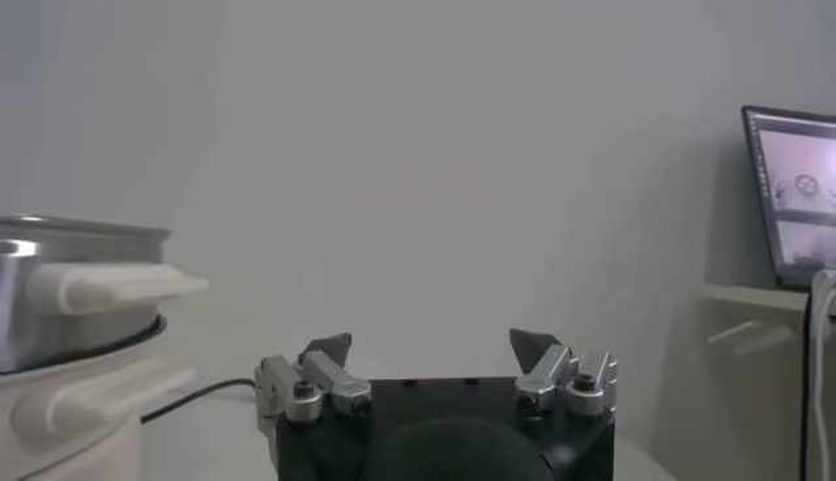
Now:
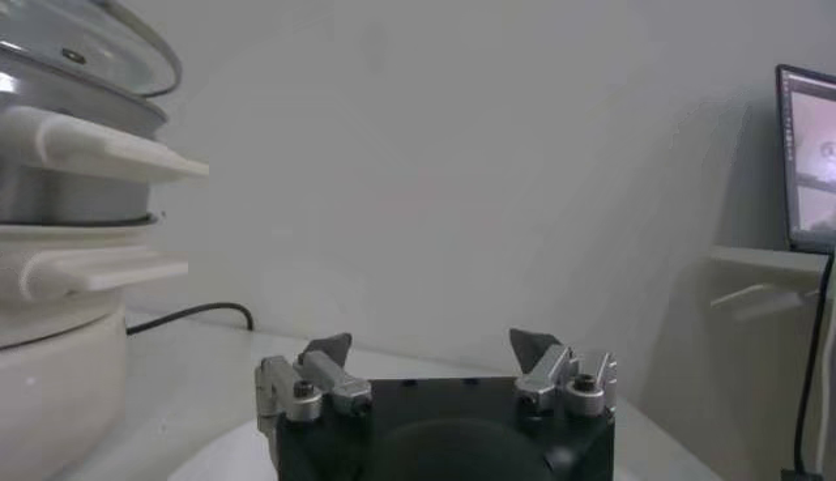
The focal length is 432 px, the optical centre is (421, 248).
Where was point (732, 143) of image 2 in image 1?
[710, 180]
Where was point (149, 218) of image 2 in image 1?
[158, 325]
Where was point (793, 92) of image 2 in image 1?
[761, 130]
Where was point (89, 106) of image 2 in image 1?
[101, 248]
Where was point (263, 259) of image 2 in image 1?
[269, 330]
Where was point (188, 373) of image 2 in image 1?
[202, 455]
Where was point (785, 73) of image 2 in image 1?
[751, 114]
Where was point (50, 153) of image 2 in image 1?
[70, 304]
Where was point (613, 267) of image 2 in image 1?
[608, 310]
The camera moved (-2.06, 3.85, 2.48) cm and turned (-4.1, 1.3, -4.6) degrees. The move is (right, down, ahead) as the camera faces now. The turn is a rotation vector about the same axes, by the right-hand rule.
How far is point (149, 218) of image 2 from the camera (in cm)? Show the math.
In image 1: (158, 325)
Lens distortion: small
Corrected for the turn = (158, 325) rotated by (4.1, -1.3, 4.6) degrees = (143, 273)
Disparity in y = 273 - 218 = 55 px
Pixels from centre = 273 - 248 = 25 px
Depth = (focal length * move down - pixels from centre * move ahead) / disparity = (432 * 3.85 - 25 * 2.48) / 55 = (1663.2 - 62) / 55 = 1601.2 / 55 = 29.1 cm
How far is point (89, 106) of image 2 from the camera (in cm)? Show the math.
In image 1: (101, 248)
Lens distortion: small
Corrected for the turn = (101, 248) rotated by (4.1, -1.3, 4.6) degrees = (86, 190)
Disparity in y = 190 - 106 = 84 px
Pixels from centre = 190 - 248 = -58 px
Depth = (focal length * move down - pixels from centre * move ahead) / disparity = (432 * 3.85 - (-58) * 2.48) / 84 = (1663.2 - (-143.84)) / 84 = 1807.04 / 84 = 21.5 cm
